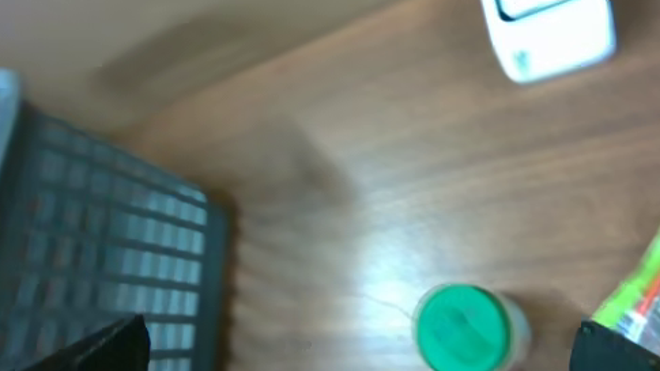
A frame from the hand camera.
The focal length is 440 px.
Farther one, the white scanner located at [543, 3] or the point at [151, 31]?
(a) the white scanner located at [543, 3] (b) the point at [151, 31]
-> b
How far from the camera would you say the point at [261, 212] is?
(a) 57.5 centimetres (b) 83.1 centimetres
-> a
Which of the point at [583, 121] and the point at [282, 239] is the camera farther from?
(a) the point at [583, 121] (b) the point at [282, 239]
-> b
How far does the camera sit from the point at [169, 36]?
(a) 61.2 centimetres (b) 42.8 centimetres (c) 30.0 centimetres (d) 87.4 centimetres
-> a
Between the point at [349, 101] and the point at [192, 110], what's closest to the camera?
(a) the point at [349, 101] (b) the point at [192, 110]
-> a
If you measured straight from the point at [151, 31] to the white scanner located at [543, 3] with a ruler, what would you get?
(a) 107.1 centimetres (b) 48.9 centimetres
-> b
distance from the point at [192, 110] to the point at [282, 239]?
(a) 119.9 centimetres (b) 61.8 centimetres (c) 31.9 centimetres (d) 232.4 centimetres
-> c
